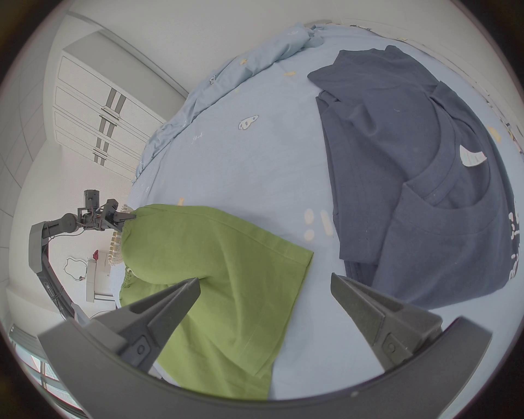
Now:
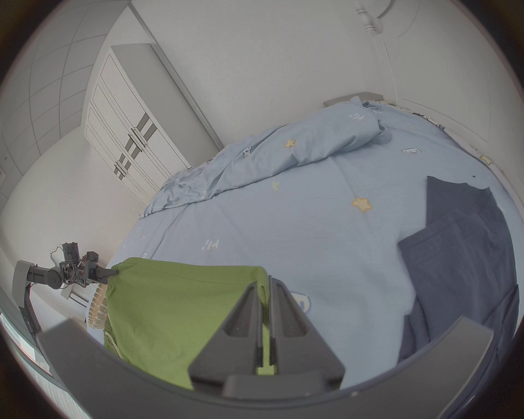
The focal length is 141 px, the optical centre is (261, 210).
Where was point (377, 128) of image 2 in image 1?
[307, 36]
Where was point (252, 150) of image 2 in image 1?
[216, 77]
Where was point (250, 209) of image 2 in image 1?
[221, 108]
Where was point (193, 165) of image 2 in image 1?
[168, 119]
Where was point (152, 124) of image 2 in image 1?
[121, 95]
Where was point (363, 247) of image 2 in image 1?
[288, 87]
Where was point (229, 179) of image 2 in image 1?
[203, 101]
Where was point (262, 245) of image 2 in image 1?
[230, 115]
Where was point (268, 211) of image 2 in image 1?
[232, 102]
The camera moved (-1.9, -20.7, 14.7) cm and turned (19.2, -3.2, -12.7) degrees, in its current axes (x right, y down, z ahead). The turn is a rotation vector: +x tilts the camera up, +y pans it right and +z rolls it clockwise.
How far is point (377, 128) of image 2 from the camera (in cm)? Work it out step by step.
Match in image 1: (307, 36)
Lens distortion: too large to triangulate
Estimated depth ~ 27.5 cm
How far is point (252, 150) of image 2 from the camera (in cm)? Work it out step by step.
Match in image 1: (216, 77)
Lens distortion: too large to triangulate
Estimated depth ~ 50.6 cm
